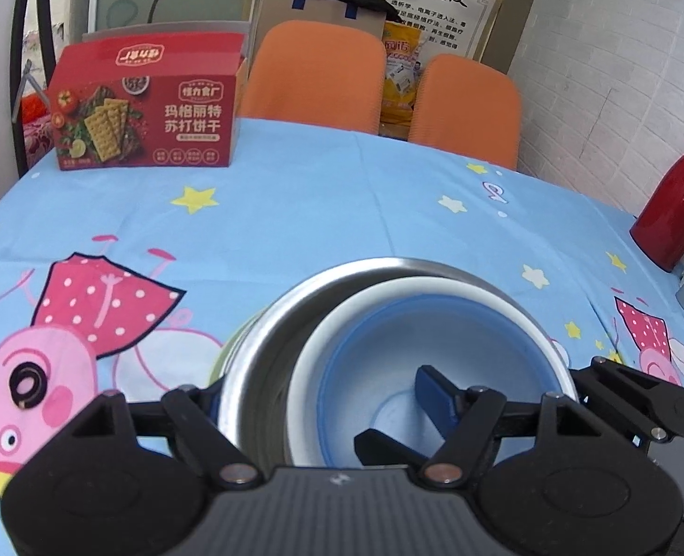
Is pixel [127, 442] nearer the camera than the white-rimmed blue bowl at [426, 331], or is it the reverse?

Pixel [127, 442], I think.

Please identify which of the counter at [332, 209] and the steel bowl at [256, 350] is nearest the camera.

It looks like the steel bowl is nearer.

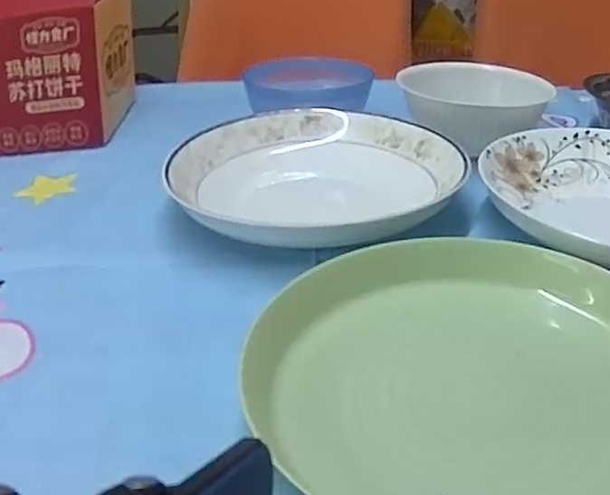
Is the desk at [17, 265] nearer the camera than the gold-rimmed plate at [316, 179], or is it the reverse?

The desk, I think.

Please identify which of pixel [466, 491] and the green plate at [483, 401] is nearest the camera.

It looks like pixel [466, 491] is nearer.

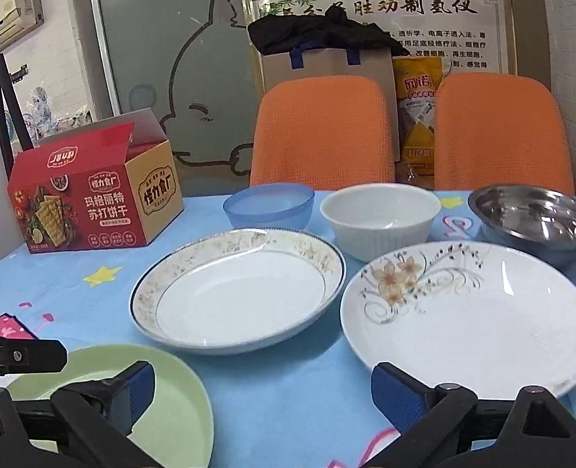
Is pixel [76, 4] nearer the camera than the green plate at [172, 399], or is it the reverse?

The green plate at [172, 399], I think.

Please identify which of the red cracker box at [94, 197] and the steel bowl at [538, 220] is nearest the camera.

It looks like the steel bowl is nearer.

